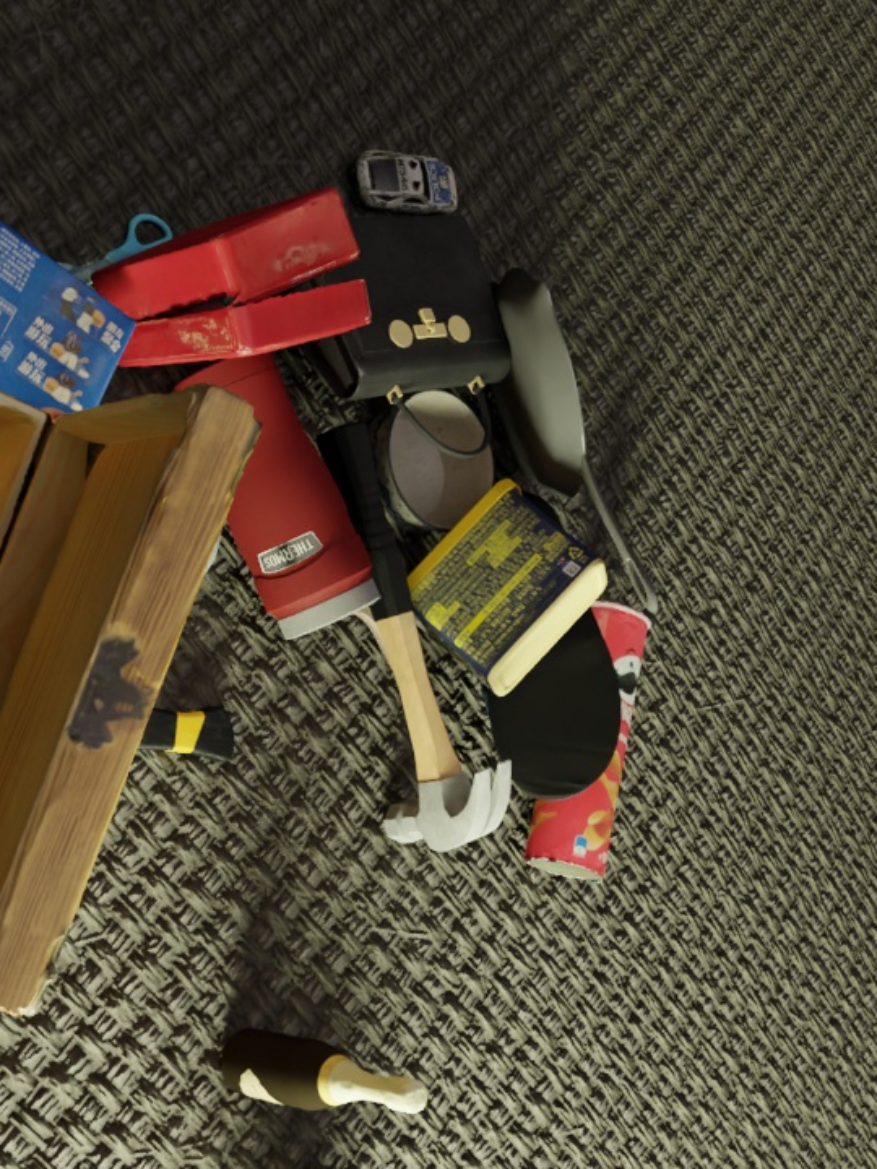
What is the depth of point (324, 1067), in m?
0.967
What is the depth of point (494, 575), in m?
1.130
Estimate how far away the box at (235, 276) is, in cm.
102.4
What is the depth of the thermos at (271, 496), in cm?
108.8
